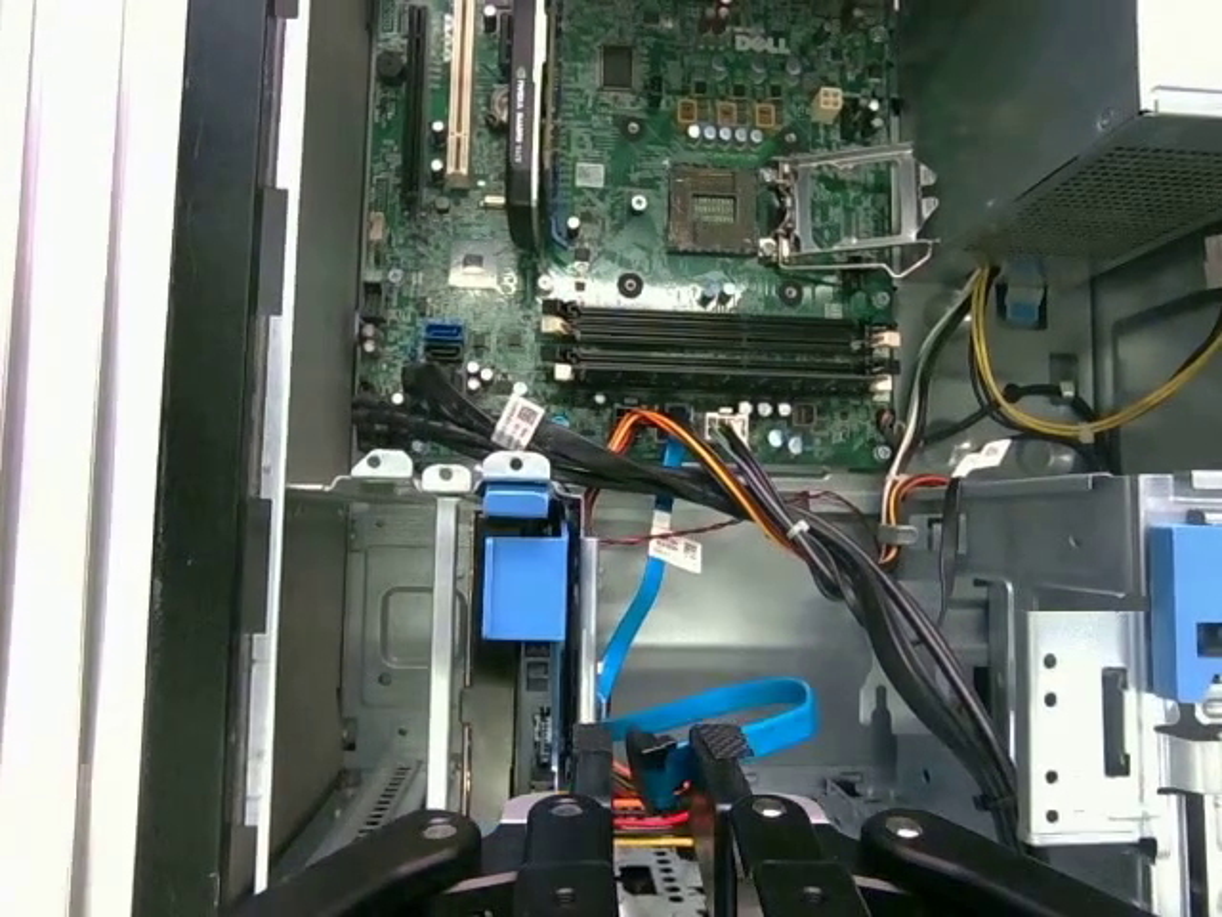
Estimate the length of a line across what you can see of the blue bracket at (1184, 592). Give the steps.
True size ≈ 4.5 cm
Edges: (1184, 526), (1184, 702)
Size in the image = 702 - 526 = 176 px
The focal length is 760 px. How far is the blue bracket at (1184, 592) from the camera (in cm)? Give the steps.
Depth = focal length · true size / size in the image = 760 · 4.5 / 176 = 19.4 cm
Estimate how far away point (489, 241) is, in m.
0.34
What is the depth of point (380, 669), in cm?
33.8
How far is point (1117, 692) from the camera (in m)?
0.20
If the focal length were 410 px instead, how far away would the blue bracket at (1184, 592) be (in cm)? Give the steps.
Depth = focal length · true size / size in the image = 410 · 4.5 / 176 = 10.5 cm
